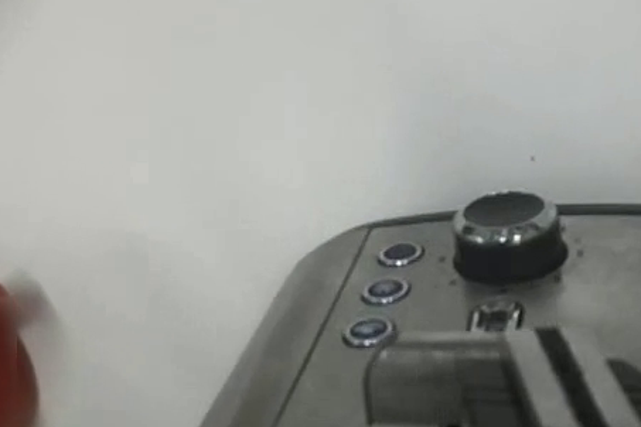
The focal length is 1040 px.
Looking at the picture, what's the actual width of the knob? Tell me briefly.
It measures about 2.5 cm.
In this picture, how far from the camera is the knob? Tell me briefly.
It's 24.4 cm away.
